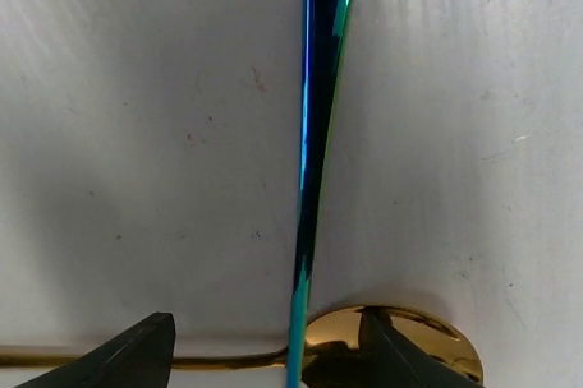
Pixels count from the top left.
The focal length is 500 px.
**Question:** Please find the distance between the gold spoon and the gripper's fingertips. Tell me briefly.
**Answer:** It measures 2.9 centimeters.

